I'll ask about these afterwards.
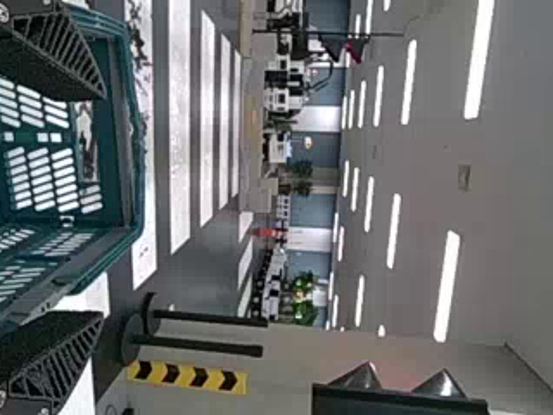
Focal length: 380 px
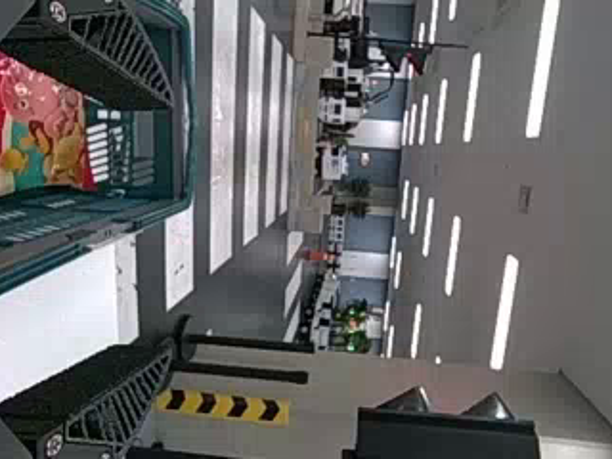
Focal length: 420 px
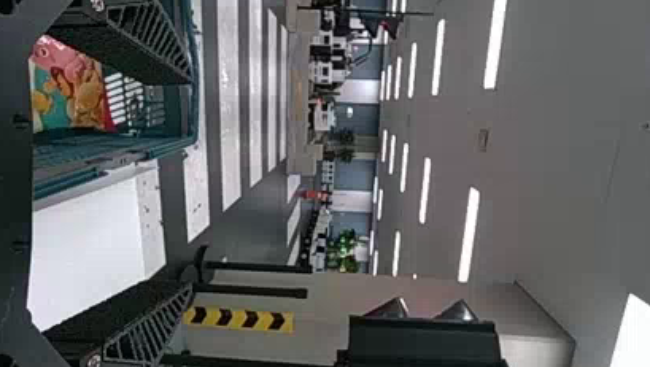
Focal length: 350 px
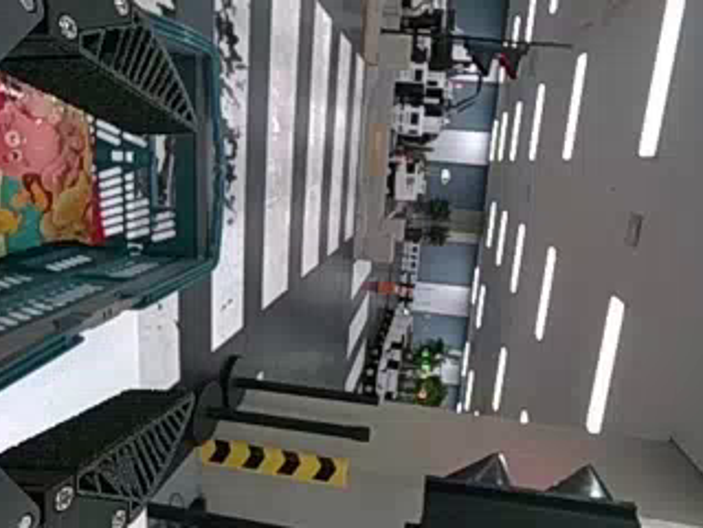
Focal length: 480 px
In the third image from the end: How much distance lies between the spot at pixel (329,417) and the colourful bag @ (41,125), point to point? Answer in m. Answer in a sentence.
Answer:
Measured in 3D, the distance from the spot at pixel (329,417) to the colourful bag @ (41,125) is 2.35 m.
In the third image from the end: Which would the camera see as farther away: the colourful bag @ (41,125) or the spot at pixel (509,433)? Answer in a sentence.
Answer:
Of the colourful bag @ (41,125) and the spot at pixel (509,433), the one with the larger depth is the spot at pixel (509,433).
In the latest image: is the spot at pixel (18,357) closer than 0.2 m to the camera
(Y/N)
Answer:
N
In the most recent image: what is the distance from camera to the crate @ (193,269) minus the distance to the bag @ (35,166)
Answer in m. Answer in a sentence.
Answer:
Taking the bag @ (35,166) as the reference, the crate @ (193,269) is farther away by 0.06 m.
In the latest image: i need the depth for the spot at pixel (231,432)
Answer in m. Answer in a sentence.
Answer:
The range from the camera to the spot at pixel (231,432) is 2.64 m.
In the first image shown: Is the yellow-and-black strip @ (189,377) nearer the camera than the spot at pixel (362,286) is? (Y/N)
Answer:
Y
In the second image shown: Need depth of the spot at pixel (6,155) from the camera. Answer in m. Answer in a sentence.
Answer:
Measured from the camera, the spot at pixel (6,155) is 0.35 m away.
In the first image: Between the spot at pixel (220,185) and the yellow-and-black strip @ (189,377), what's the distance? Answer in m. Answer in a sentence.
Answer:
As the crow flies, the spot at pixel (220,185) to the yellow-and-black strip @ (189,377) is 2.95 m.
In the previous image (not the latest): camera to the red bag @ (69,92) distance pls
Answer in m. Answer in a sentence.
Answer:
The camera sees the red bag @ (69,92) at a depth of 0.36 m.
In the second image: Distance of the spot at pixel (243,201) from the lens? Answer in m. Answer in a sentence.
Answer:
The estimated depth of the spot at pixel (243,201) from the camera is 4.00 m.
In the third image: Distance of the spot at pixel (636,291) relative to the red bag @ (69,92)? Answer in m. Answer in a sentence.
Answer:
The red bag @ (69,92) and the spot at pixel (636,291) sit about 2.55 m from each other.
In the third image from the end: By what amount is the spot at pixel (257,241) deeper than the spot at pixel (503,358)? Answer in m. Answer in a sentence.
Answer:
Along the optical axis, the spot at pixel (257,241) is offset behind the spot at pixel (503,358) by 0.71 m.
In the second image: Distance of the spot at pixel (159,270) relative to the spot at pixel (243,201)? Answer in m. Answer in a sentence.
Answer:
The direct distance between the spot at pixel (243,201) and the spot at pixel (159,270) works out to 1.69 m.
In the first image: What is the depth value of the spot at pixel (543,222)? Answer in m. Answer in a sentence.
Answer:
The z-distance from the camera to the spot at pixel (543,222) is 2.67 m.
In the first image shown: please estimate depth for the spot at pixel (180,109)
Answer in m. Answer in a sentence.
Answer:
Relative to the camera, the spot at pixel (180,109) sits at a depth of 3.14 m.
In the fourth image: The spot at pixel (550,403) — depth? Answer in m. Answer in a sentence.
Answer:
The distance between the camera and the spot at pixel (550,403) comes out to 5.44 m.
